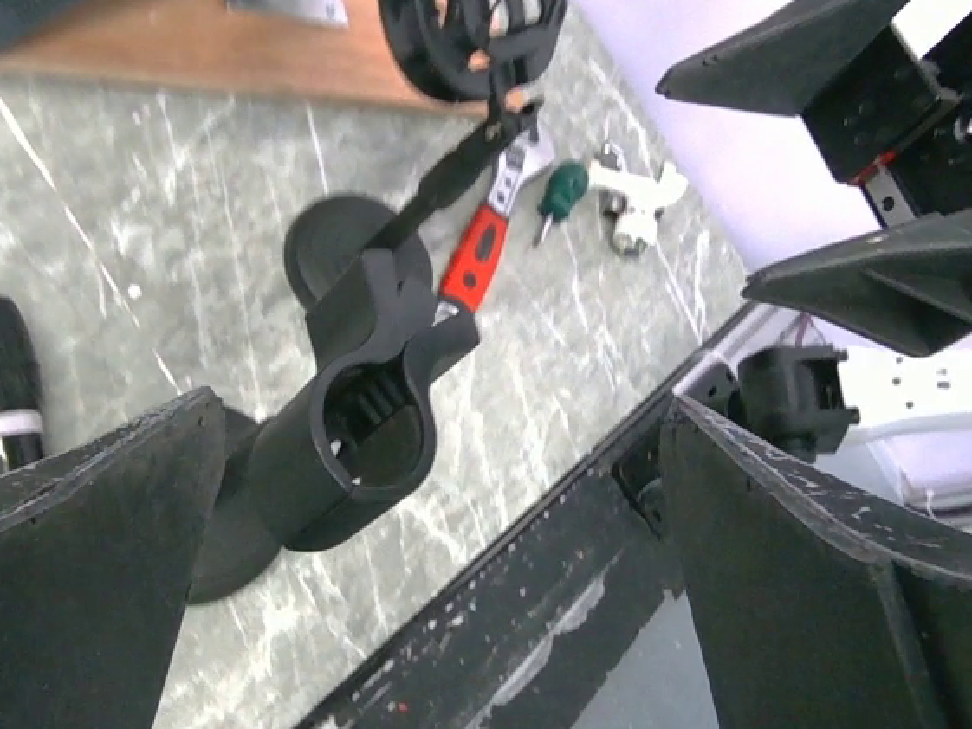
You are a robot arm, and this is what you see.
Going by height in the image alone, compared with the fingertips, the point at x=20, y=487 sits lower.
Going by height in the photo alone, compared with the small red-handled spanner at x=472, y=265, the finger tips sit lower.
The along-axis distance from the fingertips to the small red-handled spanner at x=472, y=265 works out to 12.3 inches.
